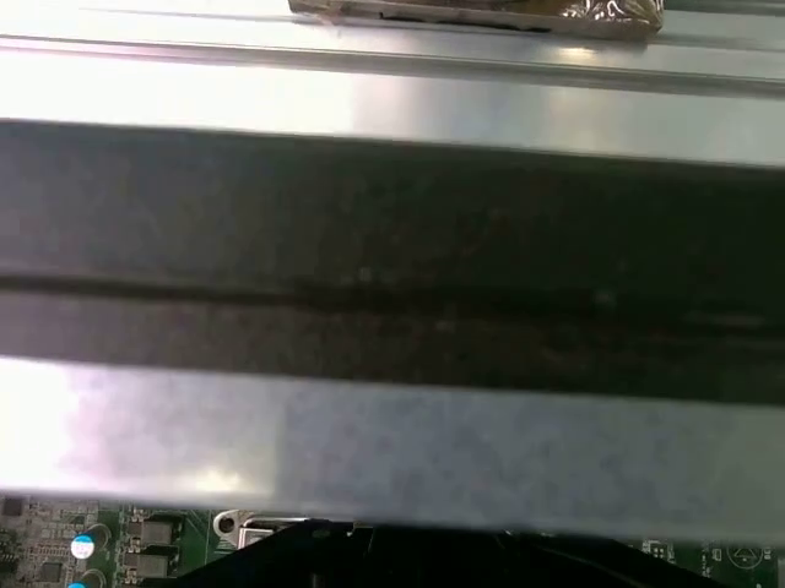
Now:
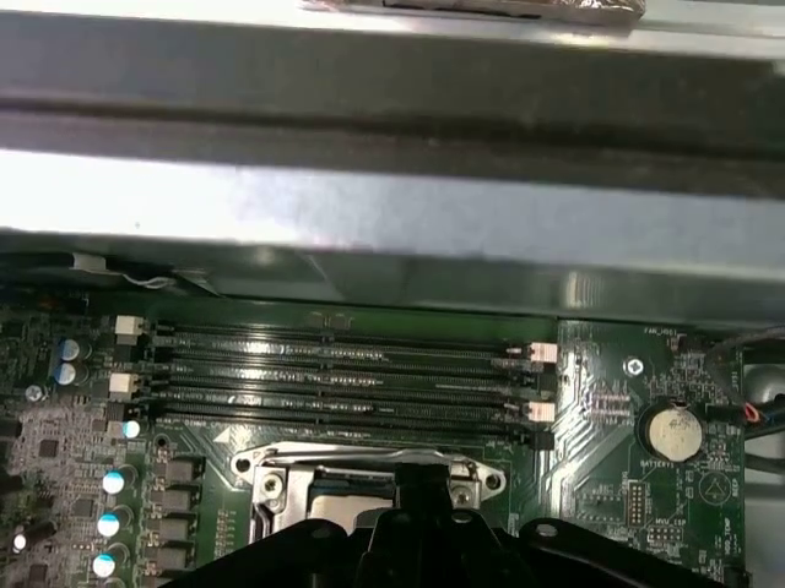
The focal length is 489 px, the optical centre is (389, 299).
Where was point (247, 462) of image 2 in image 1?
[231, 521]
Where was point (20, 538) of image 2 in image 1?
out of view
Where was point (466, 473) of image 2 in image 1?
hidden
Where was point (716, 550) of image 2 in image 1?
out of view
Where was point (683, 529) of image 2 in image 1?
out of view
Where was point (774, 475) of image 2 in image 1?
out of view
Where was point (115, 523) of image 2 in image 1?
out of view
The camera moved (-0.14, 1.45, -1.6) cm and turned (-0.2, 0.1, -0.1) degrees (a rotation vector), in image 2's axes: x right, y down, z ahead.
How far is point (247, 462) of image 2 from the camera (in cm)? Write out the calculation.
In image 1: (231, 521)
Lens distortion: small
With the camera's turn undone = (231, 521) rotated by (0.2, -0.1, 0.1) degrees = (230, 519)
Shift in y = 519 - 462 = 57 px
Pixels from centre = 519 - 299 = 220 px
Depth = (focal length * move down - pixels from centre * move ahead) / shift = (489 * 1.45 - 220 * (-1.6)) / 57 = (709.05 - (-352)) / 57 = 1061.05 / 57 = 18.6 cm
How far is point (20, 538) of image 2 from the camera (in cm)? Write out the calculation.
In image 1: out of view, so can't triangulate
Depth ≈ 16.8 cm
